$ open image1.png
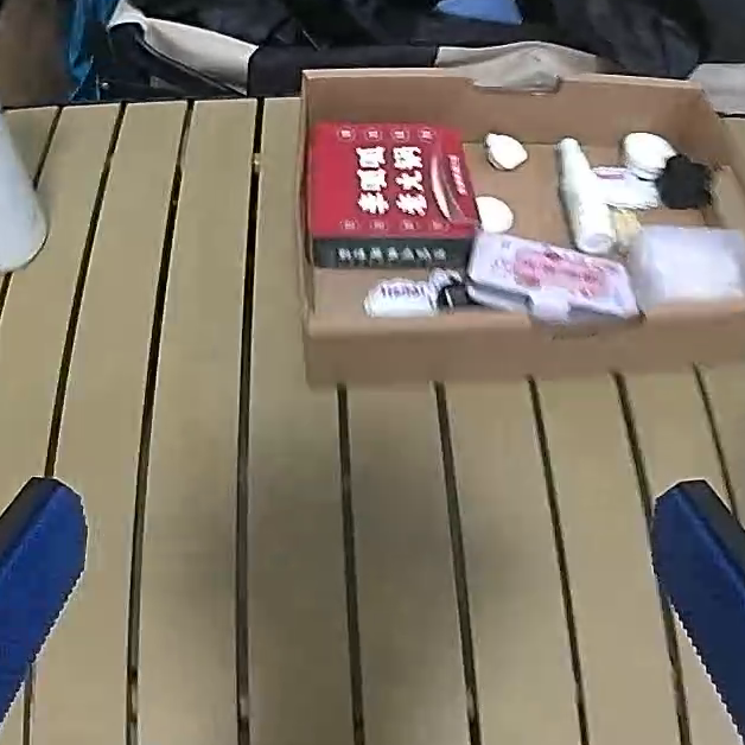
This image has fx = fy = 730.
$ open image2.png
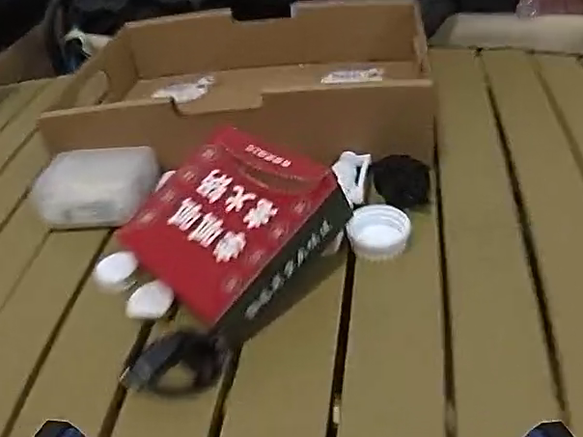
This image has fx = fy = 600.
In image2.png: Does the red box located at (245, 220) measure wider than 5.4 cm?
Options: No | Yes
Yes
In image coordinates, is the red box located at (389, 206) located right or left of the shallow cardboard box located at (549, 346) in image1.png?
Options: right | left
left
